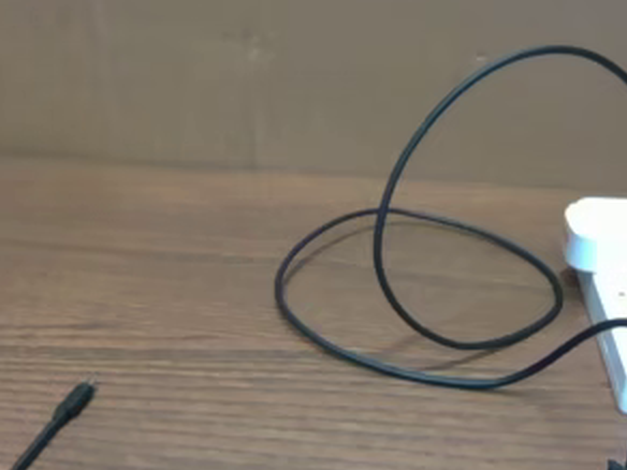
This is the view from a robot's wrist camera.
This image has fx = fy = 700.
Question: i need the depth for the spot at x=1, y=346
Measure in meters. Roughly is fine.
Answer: Roughly 0.42 m.

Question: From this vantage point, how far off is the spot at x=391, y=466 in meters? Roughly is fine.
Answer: 0.33 m or so.

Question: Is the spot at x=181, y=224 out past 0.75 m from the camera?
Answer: nope

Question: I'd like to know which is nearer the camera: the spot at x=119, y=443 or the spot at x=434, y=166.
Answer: The spot at x=119, y=443, by the look of it.

